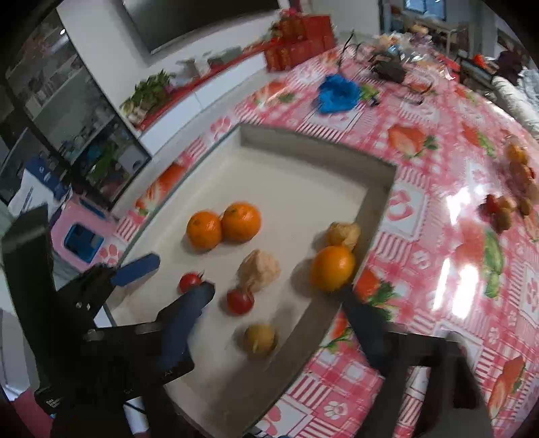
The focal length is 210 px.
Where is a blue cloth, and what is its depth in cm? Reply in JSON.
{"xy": [339, 93], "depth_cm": 28.6}
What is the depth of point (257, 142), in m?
0.26
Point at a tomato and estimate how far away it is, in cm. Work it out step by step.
Location: (240, 302)
Endpoints: (226, 301), (254, 301)
Size in pixels = 254 - 226 = 28 px
True size ≈ 2.2 cm
Distance from the camera = focal length · true size / size in pixels = 210 · 2.2 / 28 = 16.5 cm
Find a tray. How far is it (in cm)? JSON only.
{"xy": [306, 183], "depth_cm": 22.0}
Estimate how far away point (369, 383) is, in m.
0.12
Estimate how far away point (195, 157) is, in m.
0.26
